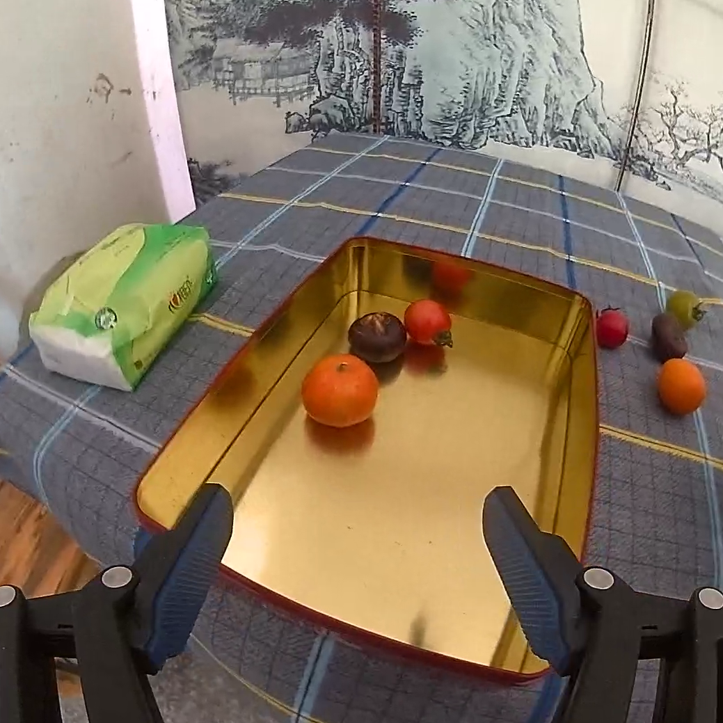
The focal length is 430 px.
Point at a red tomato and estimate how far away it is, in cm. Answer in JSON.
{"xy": [426, 323], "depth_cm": 26.7}
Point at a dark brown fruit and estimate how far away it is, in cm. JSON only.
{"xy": [378, 337], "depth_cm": 26.1}
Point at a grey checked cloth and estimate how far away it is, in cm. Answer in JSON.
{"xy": [696, 518], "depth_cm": 18.8}
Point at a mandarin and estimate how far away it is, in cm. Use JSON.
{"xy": [340, 390], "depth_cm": 21.7}
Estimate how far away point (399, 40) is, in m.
0.601
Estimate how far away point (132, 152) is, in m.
0.833
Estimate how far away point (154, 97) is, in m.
0.800
